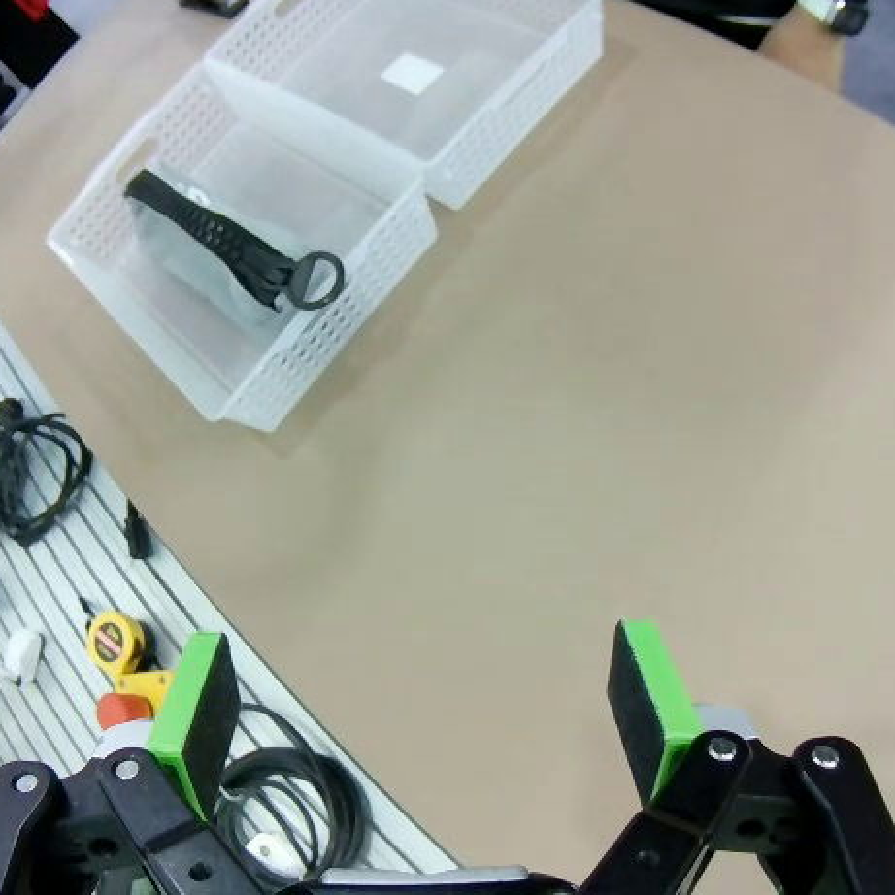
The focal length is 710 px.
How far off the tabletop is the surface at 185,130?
3.8 cm
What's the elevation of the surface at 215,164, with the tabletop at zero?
0.0 cm
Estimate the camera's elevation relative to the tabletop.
42.7 cm
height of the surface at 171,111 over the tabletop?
6.4 cm
